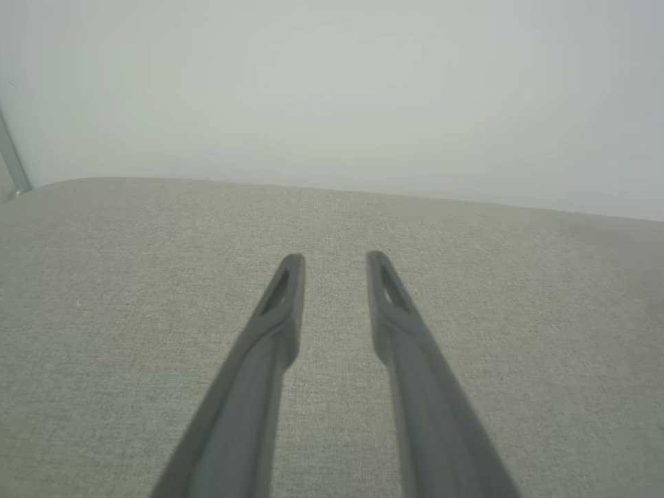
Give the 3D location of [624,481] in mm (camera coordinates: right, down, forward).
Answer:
(175, 140, 190)

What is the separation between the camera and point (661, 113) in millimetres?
582

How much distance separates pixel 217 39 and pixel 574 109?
631mm

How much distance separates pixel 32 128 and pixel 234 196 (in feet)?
1.554

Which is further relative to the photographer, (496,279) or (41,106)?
(41,106)

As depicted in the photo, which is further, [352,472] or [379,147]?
[379,147]

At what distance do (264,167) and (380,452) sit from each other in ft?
1.823

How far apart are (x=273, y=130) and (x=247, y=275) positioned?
0.392 metres

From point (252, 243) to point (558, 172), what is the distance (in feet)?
2.083

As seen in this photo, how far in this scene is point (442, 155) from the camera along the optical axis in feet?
2.075

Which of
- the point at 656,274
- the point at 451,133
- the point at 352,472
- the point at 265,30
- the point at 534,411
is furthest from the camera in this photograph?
the point at 451,133

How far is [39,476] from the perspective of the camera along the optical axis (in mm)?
172

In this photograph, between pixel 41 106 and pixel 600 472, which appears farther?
pixel 41 106

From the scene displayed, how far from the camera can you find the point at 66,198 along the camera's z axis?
16.52 inches

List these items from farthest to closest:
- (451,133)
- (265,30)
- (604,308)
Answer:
(451,133) → (265,30) → (604,308)

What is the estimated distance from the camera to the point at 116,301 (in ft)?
0.881

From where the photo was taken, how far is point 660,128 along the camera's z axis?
0.597m

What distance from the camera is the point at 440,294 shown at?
11.70 inches

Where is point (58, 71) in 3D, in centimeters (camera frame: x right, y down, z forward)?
(-45.5, -29.5, 56.2)

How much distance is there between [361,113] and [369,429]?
523 mm

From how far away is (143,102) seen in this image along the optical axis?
590 mm

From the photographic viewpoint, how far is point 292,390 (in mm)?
217

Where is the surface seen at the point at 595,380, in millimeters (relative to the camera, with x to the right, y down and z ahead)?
(193, 97, 238)
